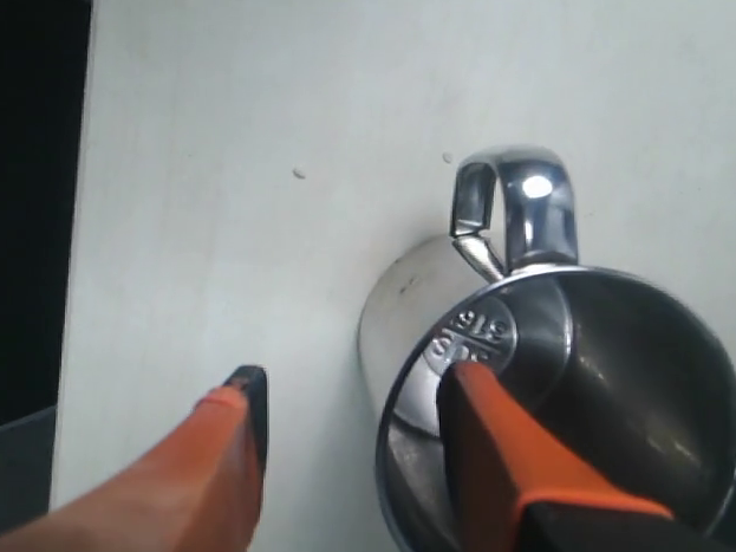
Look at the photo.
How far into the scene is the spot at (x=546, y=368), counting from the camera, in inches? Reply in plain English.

I'd estimate 7.4 in.

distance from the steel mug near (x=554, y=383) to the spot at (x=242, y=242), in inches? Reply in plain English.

4.3 in

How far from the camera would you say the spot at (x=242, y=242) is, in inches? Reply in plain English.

About 7.6 in from the camera.

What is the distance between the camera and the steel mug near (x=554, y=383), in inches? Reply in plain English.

The camera is 7.3 in from the steel mug near (x=554, y=383).

